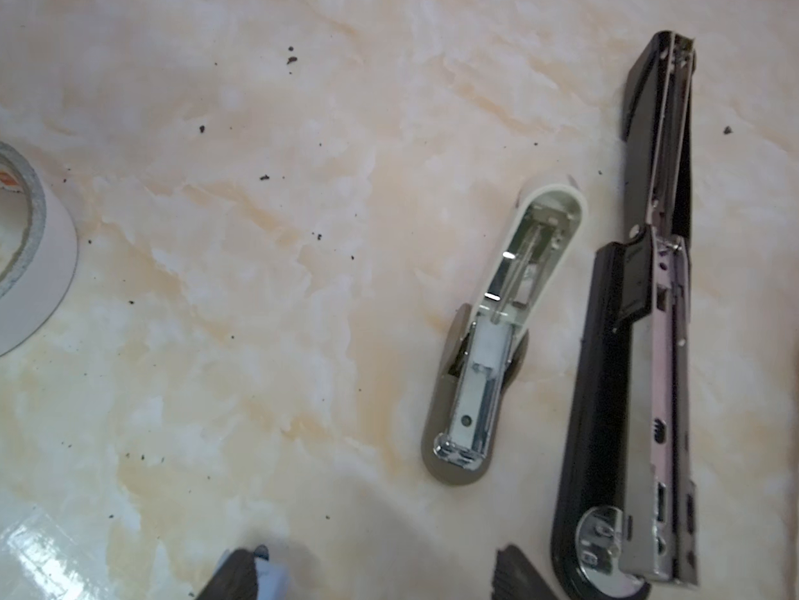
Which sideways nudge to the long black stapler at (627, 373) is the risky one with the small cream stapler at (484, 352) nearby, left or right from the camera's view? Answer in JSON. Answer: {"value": "left"}
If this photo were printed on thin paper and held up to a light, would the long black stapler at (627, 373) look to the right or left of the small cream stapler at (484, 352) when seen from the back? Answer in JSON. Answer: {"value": "left"}
